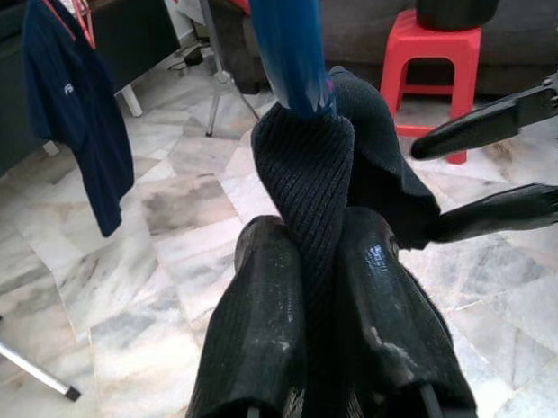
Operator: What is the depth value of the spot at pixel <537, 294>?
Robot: Roughly 0.941 meters.
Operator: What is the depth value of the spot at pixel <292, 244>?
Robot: Roughly 0.076 meters.
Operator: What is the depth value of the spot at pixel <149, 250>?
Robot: Roughly 1.236 meters.
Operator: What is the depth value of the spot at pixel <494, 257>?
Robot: Roughly 1.037 meters.
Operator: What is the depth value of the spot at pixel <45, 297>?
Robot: Roughly 1.175 meters.
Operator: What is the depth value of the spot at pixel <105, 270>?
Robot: Roughly 1.207 meters.
